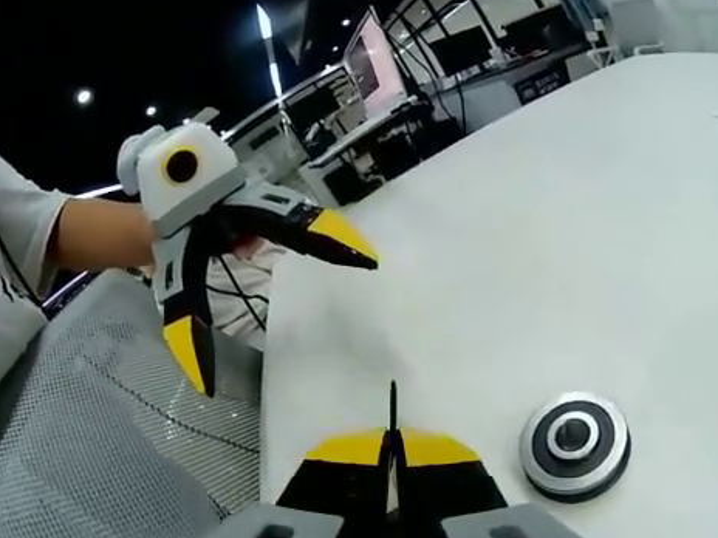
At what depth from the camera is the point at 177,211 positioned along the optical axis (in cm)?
20.1

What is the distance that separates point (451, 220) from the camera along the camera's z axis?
0.339 meters

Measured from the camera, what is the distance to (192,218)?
0.214 meters

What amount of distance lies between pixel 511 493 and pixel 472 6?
378.6 centimetres

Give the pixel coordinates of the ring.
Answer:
(392, 407)

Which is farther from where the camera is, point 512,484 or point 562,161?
point 562,161

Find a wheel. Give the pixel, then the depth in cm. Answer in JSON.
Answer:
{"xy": [573, 442], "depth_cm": 8.6}

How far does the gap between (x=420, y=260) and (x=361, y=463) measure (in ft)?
0.797

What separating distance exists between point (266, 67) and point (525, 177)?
3.720 meters

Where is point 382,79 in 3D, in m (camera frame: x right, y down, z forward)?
(0.047, -0.422, 0.645)

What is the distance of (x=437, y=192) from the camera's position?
17.17 inches

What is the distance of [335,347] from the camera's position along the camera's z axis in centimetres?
26.7

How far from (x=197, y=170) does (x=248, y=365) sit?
0.632 ft

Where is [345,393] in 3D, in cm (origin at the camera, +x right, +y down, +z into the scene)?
(-1.0, 8.4, 21.1)

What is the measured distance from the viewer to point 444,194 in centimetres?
41.4

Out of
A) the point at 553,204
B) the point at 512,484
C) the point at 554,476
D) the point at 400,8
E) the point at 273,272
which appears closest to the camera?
the point at 554,476

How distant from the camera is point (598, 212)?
20.4 cm

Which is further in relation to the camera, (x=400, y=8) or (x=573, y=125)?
(x=400, y=8)

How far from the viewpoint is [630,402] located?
9.4 centimetres
